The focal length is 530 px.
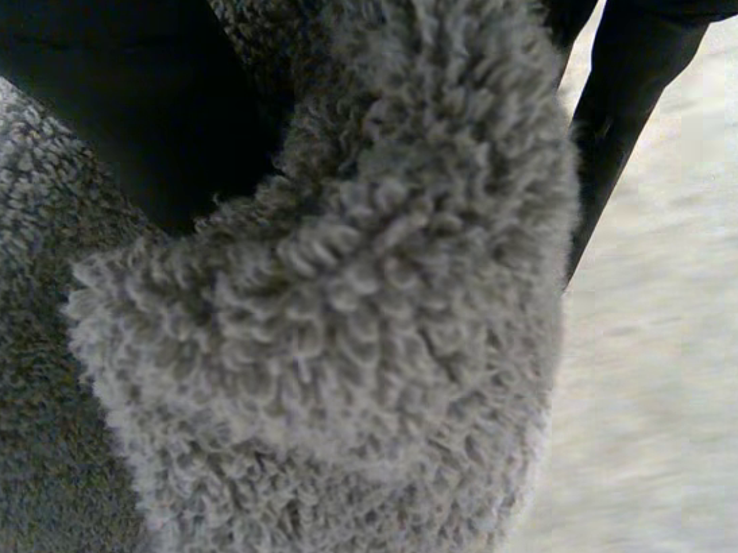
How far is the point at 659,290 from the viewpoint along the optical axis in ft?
1.742

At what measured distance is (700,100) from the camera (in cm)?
57.5

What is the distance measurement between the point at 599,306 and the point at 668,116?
0.229m

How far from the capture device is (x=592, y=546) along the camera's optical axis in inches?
18.95

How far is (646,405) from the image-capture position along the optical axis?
0.506 m

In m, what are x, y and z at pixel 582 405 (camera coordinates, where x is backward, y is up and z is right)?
(-0.514, -0.126, 0.209)

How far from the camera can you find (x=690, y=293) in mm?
526

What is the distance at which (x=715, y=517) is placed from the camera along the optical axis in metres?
0.473

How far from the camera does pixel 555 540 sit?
48.7 cm

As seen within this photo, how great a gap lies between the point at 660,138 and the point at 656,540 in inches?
15.99

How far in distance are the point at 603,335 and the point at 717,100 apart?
11.48 inches

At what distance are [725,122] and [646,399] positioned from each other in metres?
0.313

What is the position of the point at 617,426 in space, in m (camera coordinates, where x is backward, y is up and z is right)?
(-0.504, -0.145, 0.239)

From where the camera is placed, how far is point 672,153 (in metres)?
0.565

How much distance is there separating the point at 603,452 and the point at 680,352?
4.90 inches

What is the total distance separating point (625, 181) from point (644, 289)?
11.9cm

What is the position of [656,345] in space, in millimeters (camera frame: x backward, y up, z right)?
(-518, -69, 284)

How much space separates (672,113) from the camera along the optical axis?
0.575m
